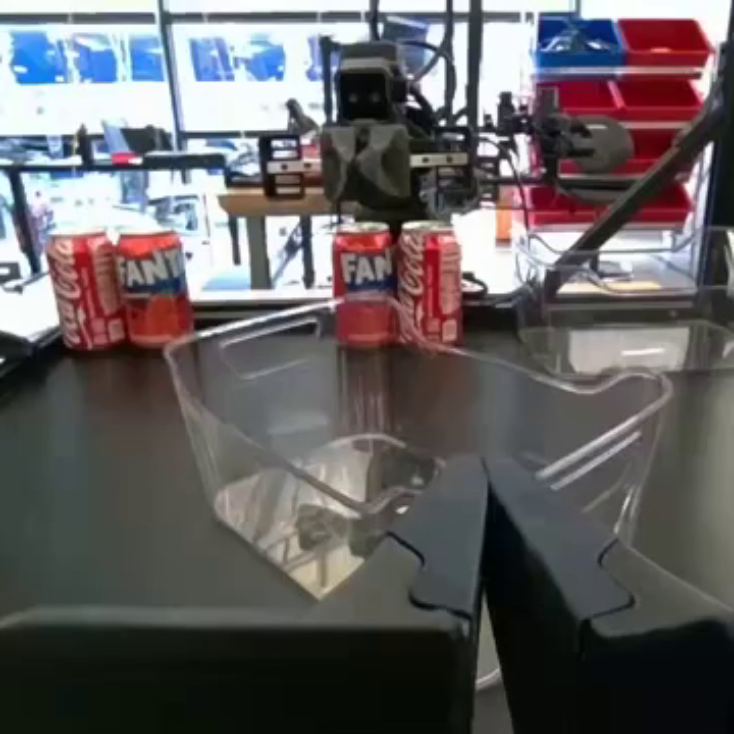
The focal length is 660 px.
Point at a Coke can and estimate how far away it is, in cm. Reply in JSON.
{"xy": [80, 251], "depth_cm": 65.5}
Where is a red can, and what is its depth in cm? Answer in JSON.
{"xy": [153, 266], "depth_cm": 67.6}
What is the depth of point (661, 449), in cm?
48.6
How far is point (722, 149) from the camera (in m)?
0.696
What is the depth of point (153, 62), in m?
4.007
